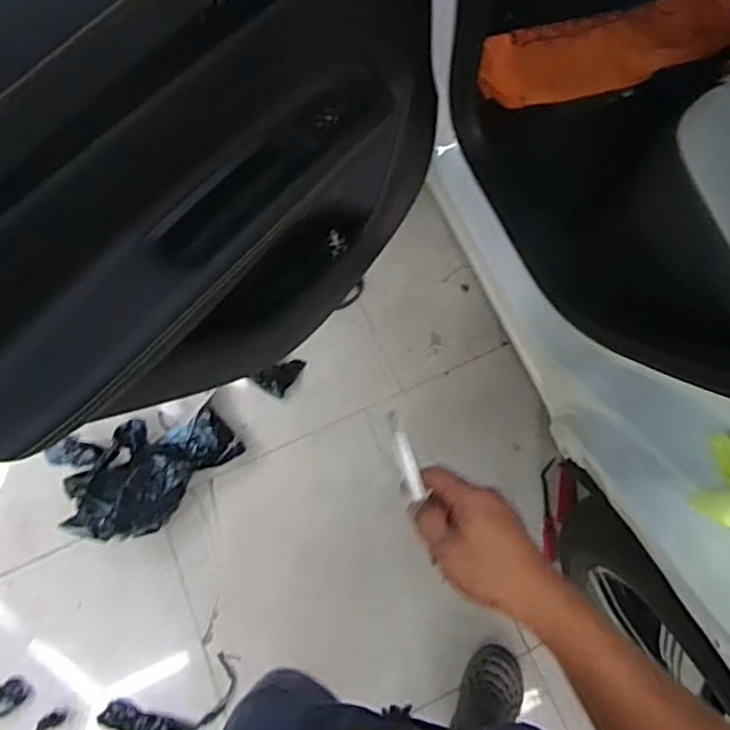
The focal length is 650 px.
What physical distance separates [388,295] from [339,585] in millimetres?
696

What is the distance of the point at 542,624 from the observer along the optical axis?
0.44m

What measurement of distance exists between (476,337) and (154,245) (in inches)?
41.57

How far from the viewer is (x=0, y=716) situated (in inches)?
57.03

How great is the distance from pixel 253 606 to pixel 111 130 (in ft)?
3.94

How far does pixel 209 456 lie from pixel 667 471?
42.41 inches

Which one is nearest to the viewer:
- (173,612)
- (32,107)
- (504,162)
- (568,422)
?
(32,107)

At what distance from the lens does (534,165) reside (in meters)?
1.17

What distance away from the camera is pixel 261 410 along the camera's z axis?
1.57 metres

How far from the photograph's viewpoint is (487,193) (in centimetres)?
120.0

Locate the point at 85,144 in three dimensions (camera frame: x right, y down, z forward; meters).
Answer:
(-0.209, -0.166, 0.493)

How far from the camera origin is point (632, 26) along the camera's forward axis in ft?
4.26

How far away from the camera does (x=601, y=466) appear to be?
2.704 feet

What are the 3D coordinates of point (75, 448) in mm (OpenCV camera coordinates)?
(-681, 194, 1600)

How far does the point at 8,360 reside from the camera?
1.850ft

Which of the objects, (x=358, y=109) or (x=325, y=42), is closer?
(x=325, y=42)

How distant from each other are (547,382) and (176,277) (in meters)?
0.70

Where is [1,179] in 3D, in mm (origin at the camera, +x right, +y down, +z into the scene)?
(-243, -125, 445)

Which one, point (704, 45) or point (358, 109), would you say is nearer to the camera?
point (358, 109)

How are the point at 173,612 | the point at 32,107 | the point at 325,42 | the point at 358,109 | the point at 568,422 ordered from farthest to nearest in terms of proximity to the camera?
1. the point at 173,612
2. the point at 568,422
3. the point at 358,109
4. the point at 325,42
5. the point at 32,107

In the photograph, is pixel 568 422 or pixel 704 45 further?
pixel 704 45

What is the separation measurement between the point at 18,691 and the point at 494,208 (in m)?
1.40

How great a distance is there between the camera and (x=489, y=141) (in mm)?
1206
